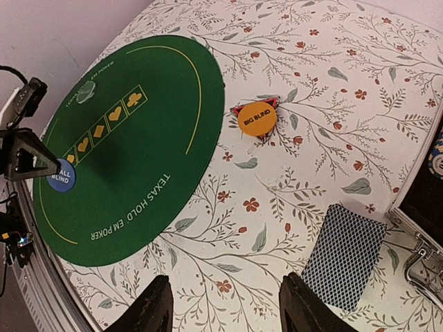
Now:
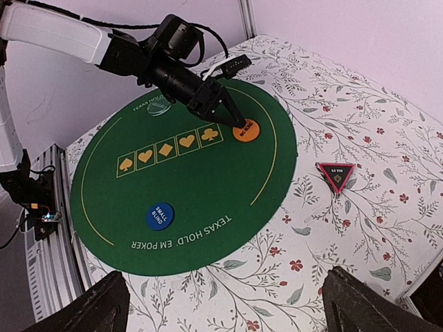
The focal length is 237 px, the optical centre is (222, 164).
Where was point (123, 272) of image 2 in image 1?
[93, 268]
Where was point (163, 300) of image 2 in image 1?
[132, 283]
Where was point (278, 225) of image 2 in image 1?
[220, 166]
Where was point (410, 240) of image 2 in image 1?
[382, 139]
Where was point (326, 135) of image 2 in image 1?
[252, 54]
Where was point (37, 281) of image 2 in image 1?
[34, 306]
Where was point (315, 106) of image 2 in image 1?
[235, 31]
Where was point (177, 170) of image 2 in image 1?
[112, 146]
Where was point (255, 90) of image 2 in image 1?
[171, 39]
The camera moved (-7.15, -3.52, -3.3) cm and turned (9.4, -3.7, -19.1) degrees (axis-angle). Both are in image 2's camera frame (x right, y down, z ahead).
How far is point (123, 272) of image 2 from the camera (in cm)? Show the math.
In image 1: (93, 268)
Lens distortion: too large to triangulate
Depth by eye ≈ 31.9 cm
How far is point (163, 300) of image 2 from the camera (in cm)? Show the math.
In image 1: (132, 283)
Lens distortion: too large to triangulate
Depth by eye ≈ 28.4 cm
